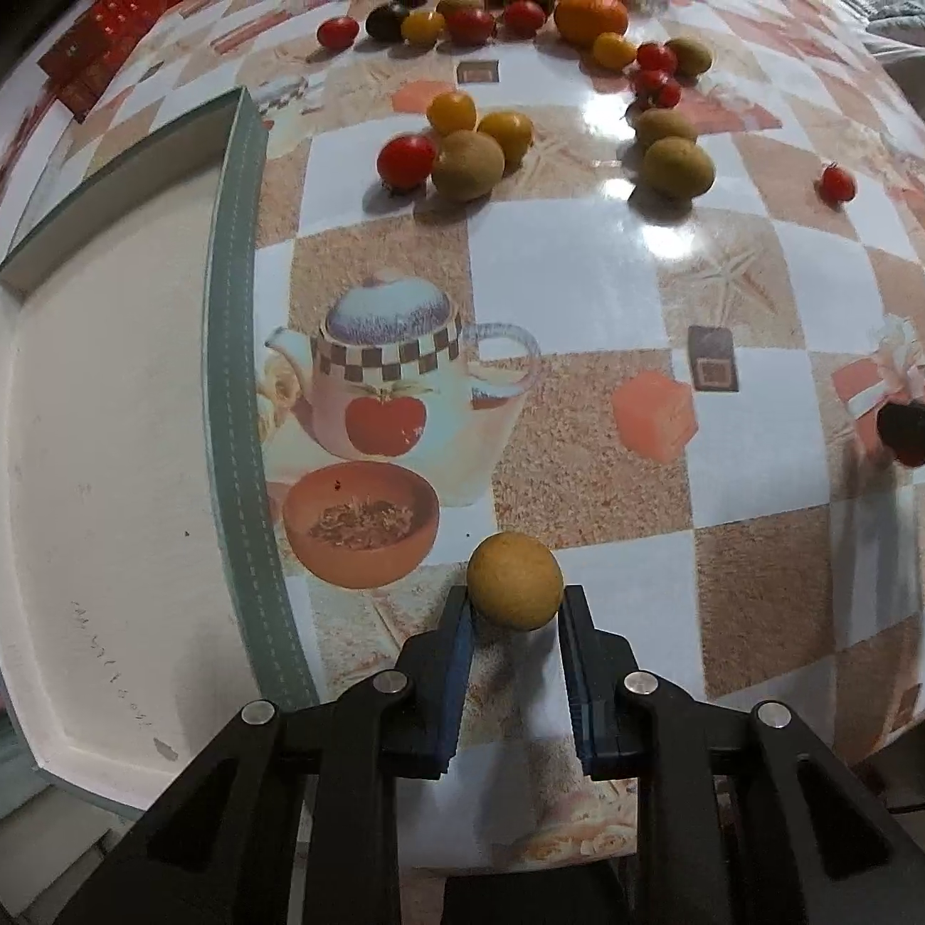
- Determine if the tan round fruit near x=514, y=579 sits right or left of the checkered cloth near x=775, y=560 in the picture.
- left
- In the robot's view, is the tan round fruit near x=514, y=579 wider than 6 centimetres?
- no
